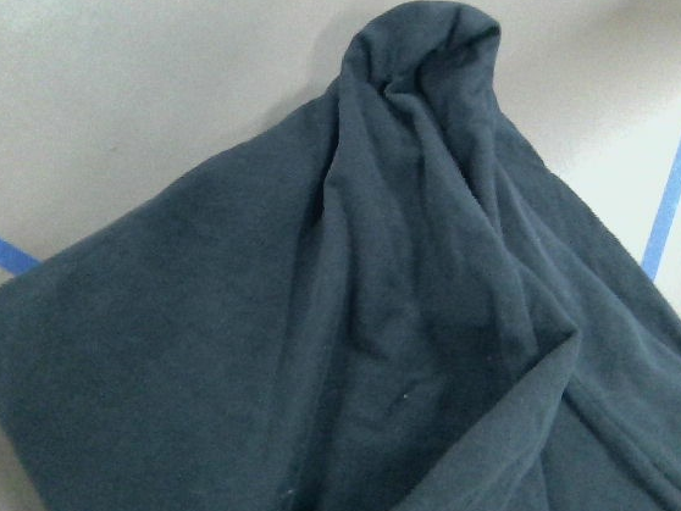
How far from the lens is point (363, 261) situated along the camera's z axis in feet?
0.761

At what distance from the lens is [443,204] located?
0.794 feet

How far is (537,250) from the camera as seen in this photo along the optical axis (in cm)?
26.2

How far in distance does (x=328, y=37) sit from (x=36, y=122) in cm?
15.1

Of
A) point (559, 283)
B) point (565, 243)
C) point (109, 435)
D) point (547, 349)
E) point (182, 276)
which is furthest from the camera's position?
point (565, 243)

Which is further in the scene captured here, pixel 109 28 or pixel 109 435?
pixel 109 28

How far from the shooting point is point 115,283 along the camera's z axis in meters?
0.214

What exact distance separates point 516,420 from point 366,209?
0.104 m

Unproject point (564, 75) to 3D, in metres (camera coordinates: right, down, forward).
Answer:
(0.132, -0.106, 0.330)

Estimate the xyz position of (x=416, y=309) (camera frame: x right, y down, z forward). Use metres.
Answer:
(0.032, 0.023, 0.236)

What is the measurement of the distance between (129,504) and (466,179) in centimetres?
18.9

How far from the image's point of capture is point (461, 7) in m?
0.268

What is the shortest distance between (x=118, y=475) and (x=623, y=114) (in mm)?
320

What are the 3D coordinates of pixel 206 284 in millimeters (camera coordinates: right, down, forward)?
(-52, 11, 221)

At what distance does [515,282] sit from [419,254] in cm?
4.2

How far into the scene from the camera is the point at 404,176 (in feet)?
0.821

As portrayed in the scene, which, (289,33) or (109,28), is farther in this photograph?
(289,33)

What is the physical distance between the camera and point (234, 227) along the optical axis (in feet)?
0.747

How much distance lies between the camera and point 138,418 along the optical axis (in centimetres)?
20.2

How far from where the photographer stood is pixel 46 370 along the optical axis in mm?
204

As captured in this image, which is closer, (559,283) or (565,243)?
(559,283)

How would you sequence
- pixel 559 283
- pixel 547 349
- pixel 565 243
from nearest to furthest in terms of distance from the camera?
pixel 547 349 < pixel 559 283 < pixel 565 243

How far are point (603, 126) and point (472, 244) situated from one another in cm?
14.8
